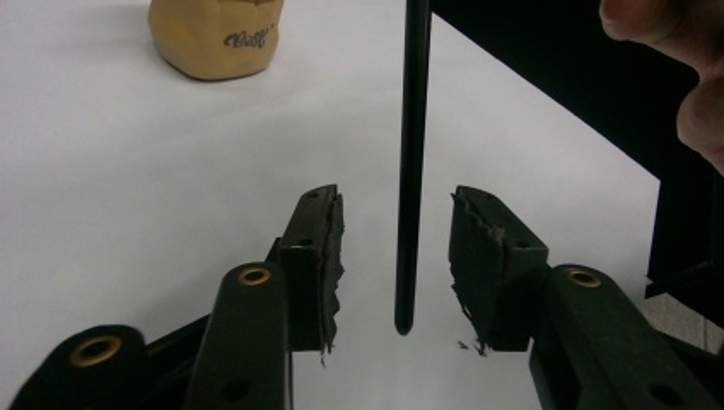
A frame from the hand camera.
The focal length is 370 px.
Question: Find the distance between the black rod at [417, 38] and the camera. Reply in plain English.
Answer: Looks like 8.6cm.

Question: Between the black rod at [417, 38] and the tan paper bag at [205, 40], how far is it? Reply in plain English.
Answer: Roughly 18.4cm.

